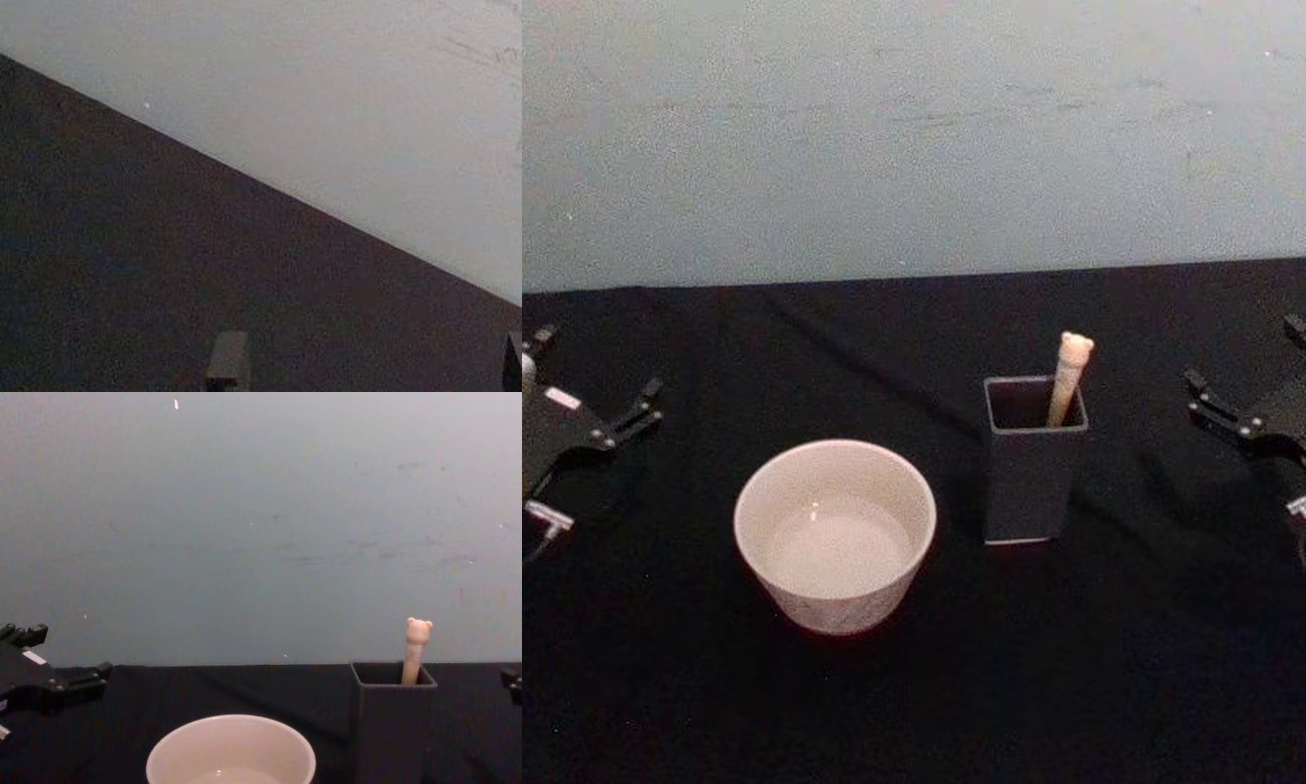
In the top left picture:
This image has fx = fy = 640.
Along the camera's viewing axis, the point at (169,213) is 40.1 centimetres out.
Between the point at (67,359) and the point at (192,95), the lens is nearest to the point at (67,359).
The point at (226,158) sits 48.2 centimetres from the camera.
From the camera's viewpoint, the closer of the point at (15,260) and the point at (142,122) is the point at (15,260).
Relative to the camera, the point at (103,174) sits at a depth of 41.2 centimetres.
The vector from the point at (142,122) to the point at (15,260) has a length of 18.1 centimetres.
